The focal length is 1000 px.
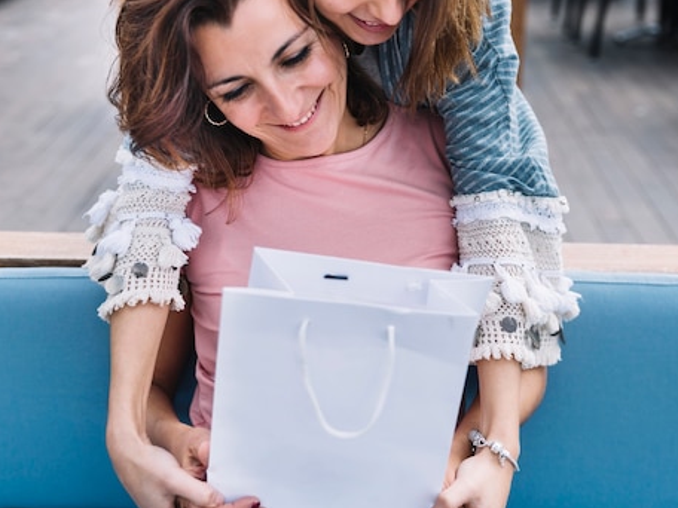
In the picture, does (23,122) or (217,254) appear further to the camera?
(23,122)

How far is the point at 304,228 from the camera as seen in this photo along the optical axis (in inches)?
49.3

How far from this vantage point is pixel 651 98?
4.75 m

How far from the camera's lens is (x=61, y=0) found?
681 centimetres

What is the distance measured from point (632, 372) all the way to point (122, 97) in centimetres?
79

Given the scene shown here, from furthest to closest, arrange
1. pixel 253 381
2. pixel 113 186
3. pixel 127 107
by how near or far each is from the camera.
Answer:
pixel 113 186
pixel 127 107
pixel 253 381

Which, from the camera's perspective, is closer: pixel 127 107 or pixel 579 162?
pixel 127 107

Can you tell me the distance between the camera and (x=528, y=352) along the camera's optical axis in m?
1.17

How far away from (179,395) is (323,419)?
51cm

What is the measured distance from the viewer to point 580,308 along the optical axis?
1.40 meters

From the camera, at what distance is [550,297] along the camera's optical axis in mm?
1183

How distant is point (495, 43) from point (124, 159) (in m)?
0.49

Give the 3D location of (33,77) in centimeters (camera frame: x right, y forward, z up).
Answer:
(-153, 496, 88)

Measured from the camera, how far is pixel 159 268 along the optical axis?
121cm

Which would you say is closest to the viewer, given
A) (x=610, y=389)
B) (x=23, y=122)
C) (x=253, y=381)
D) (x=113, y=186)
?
(x=253, y=381)

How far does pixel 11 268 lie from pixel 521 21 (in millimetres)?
1478

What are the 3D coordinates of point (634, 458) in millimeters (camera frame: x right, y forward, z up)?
(418, 1424, -289)

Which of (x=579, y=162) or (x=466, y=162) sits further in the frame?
(x=579, y=162)

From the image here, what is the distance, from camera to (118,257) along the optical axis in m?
1.23

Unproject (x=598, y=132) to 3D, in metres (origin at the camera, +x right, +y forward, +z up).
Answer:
(1.11, 4.29, 0.52)

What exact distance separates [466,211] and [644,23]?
18.5ft

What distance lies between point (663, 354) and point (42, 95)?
3875 millimetres

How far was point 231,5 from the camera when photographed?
1062mm
